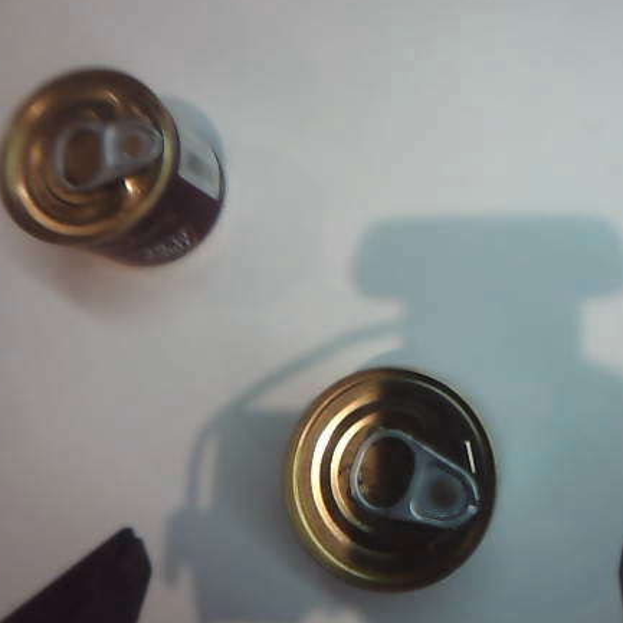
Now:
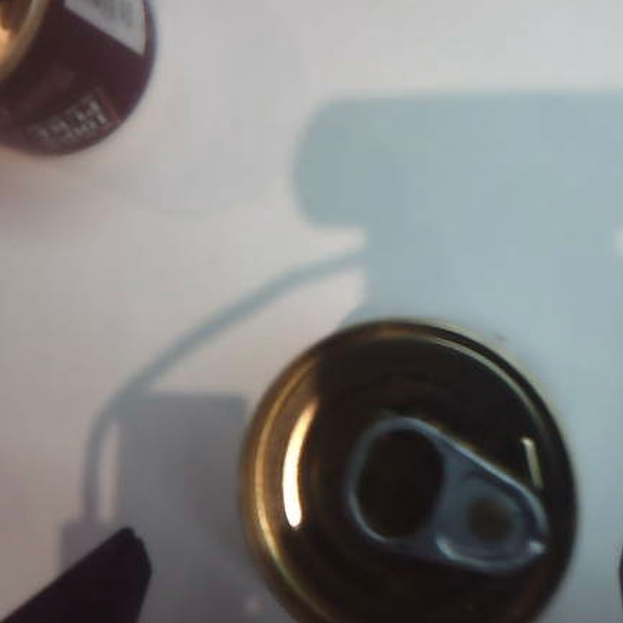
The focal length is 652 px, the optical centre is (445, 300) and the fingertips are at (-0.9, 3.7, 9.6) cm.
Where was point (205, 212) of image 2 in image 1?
[258, 303]
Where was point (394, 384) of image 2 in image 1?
[385, 408]
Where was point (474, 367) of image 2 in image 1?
[434, 397]
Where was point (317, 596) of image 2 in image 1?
[330, 547]
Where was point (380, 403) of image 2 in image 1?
[376, 420]
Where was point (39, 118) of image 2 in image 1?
[149, 243]
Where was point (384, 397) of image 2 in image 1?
[379, 417]
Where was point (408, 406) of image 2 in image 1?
[394, 422]
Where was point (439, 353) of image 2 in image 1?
[413, 388]
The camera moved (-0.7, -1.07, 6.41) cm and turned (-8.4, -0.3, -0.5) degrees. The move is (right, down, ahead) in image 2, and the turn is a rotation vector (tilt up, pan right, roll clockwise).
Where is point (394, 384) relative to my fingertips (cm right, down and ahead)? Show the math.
Same point in image 1: (385, 408)
Lens distortion: small
Corrected for the turn = (385, 408) rotated by (8.4, 0.3, 0.5) degrees = (389, 311)
Shift in y = 311 - 384 = -73 px
Pixels from centre = 311 - 300 = 11 px
Depth = (focal length * move down - pixels from centre * move ahead) / shift = (652 * (-1.07) - 11 * 6.41) / (-73) = (-697.64 - 70.51) / (-73) = -768.15 / (-73) = 10.5 cm
Right of the camera = (x - centre x) * depth / focal length = (394 - 445) * 10.5 / 652 = -0.8 cm
Down from the camera = (y - centre y) * depth / focal length = (384 - 300) * 10.5 / 652 = 1.4 cm
Offset = (right, down, depth) - fingertips = (-0.8, 1.4, 10.5) - (-0.9, 3.7, 9.6) = (0.1, -2.3, 0.9) cm
Between the fingers? no
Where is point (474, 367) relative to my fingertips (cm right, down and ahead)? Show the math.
Same point in image 1: (434, 397)
Lens distortion: small
Corrected for the turn = (434, 397) rotated by (8.4, 0.3, 0.5) degrees = (437, 301)
Shift in y = 301 - 367 = -66 px
Pixels from centre = 301 - 300 = 1 px
Depth = (focal length * move down - pixels from centre * move ahead) / shift = (652 * (-1.07) - 1 * 6.41) / (-66) = (-697.64 - 6.41) / (-66) = -704.05 / (-66) = 10.7 cm
Right of the camera = (x - centre x) * depth / focal length = (474 - 445) * 10.7 / 652 = 0.5 cm
Down from the camera = (y - centre y) * depth / focal length = (367 - 300) * 10.7 / 652 = 1.1 cm
Offset = (right, down, depth) - fingertips = (0.5, 1.1, 10.7) - (-0.9, 3.7, 9.6) = (1.4, -2.6, 1.1) cm
Between the fingers? no
